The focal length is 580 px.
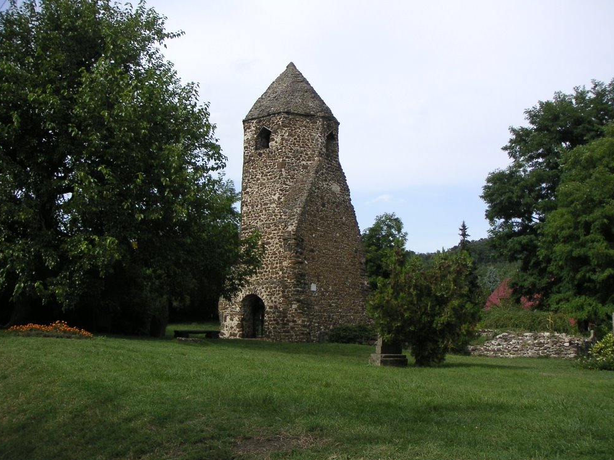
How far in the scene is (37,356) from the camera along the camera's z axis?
11499mm

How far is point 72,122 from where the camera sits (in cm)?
1633

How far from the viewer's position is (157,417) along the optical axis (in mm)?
7258

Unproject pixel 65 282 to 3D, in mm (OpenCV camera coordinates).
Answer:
(-6472, 1413, 15593)

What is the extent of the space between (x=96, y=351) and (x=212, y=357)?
2.49 m

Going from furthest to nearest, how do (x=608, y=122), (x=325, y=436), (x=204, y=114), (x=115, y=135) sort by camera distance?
(x=608, y=122) > (x=204, y=114) > (x=115, y=135) > (x=325, y=436)

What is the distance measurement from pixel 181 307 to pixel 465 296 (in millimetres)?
26824

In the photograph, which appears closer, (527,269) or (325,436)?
(325,436)

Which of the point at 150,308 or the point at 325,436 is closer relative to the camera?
the point at 325,436

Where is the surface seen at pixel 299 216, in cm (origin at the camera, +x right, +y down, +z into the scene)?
(-29, -54, 2380)

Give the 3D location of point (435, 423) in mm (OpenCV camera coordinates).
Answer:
(1479, 2225, 6670)

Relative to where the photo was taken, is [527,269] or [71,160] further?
[527,269]

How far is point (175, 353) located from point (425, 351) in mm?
5675

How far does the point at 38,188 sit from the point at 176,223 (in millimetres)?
3975

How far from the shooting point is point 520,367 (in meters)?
15.1

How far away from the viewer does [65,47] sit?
17.8m

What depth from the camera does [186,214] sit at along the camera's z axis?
56.3 ft

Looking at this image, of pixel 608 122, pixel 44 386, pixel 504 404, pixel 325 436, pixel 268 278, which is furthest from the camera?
pixel 608 122

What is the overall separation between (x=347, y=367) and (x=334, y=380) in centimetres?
278

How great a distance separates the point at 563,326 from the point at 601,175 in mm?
6417

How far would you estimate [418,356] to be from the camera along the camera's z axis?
1346 cm

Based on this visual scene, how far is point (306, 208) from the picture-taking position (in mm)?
24144

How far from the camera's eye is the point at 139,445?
6590 mm
